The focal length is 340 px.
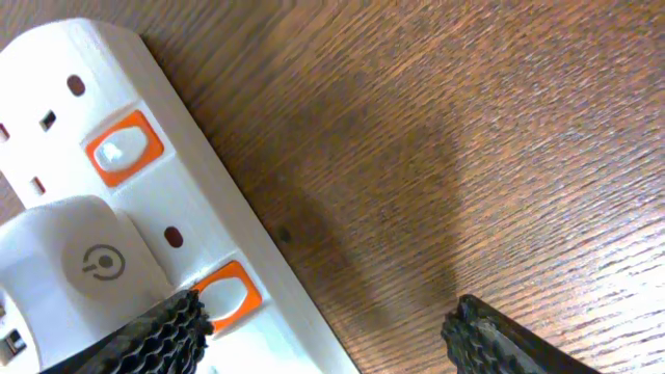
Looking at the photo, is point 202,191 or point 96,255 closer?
point 96,255

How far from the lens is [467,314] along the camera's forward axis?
0.089 m

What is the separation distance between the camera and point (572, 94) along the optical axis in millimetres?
83

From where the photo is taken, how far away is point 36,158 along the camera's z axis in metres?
0.112

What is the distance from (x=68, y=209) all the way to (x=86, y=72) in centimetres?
4.6

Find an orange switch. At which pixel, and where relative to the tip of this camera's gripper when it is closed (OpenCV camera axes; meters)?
(230, 293), offset (-0.029, -0.003, 0.005)

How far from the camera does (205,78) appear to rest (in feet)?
0.381

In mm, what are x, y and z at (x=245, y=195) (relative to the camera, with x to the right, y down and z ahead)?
(-30, 4, 120)

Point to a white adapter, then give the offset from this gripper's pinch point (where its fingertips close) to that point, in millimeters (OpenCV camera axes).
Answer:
(89, 259), offset (-57, -17, -15)

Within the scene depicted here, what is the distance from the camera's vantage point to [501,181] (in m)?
0.092

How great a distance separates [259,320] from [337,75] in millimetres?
76

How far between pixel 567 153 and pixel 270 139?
0.085m

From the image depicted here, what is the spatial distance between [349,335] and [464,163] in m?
0.069

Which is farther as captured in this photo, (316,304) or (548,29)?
(316,304)

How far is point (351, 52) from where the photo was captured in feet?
0.323

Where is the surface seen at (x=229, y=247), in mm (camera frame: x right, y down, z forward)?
(-30, 18, 100)

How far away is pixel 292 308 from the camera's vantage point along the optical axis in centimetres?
10.5

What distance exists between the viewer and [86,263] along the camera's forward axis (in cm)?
7.8
